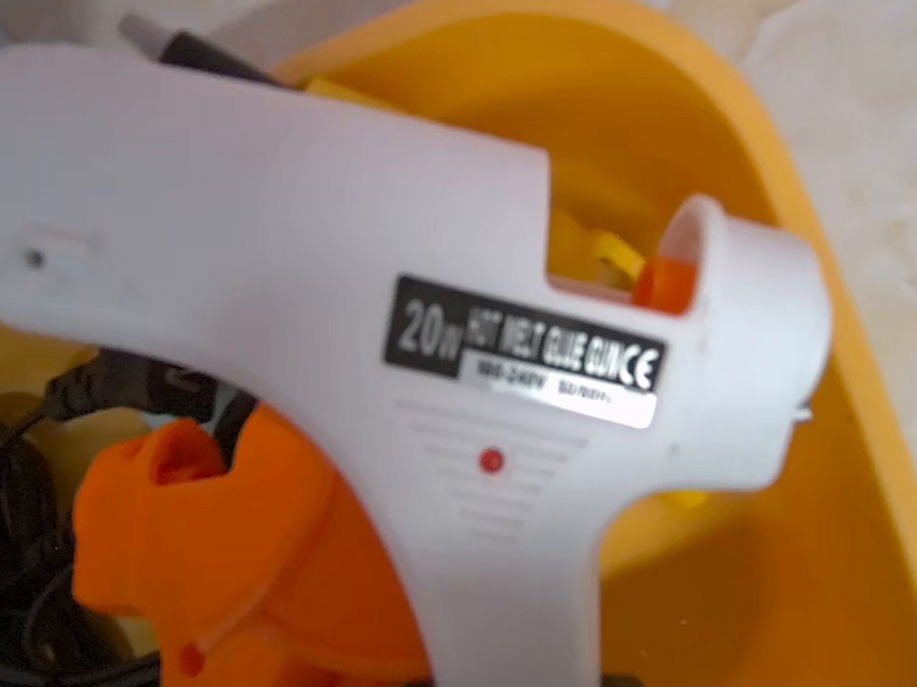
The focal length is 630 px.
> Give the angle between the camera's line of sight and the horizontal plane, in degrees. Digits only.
75
